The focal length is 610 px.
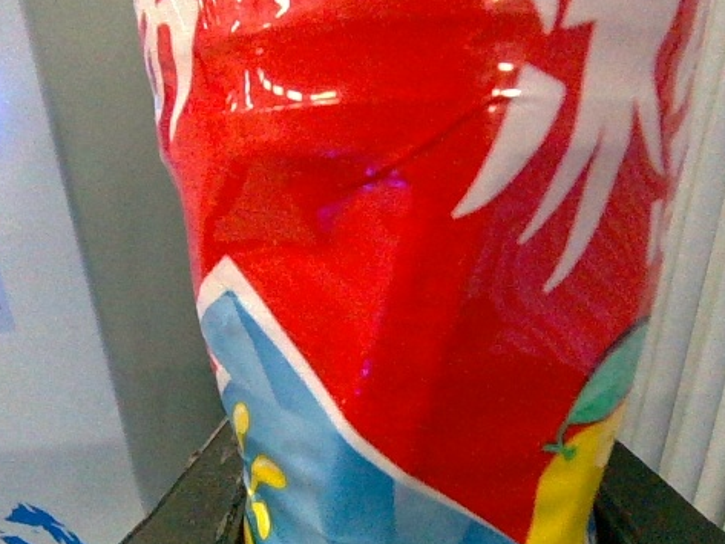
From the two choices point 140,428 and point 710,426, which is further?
point 710,426

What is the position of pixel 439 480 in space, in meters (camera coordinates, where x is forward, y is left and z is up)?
(0.062, -0.008, -0.021)

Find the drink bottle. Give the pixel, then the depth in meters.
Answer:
(425, 227), 0.058 meters

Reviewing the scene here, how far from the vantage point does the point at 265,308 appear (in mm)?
63

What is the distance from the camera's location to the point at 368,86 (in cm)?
5.8

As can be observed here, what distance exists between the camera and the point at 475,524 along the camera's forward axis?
64 mm

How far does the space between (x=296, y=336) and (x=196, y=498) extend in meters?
0.025

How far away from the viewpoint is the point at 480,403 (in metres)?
0.062

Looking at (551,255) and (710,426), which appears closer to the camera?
(551,255)

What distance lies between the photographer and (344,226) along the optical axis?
0.196 ft

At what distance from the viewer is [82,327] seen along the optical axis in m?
0.316

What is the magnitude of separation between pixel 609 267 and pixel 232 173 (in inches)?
1.56

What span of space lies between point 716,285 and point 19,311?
0.473 m

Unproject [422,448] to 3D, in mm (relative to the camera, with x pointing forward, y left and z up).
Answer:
(61, -6, -17)

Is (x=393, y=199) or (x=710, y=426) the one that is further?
(x=710, y=426)

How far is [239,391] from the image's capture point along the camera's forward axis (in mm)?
66

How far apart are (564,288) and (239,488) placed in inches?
1.72

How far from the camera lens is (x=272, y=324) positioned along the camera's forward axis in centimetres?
6.2
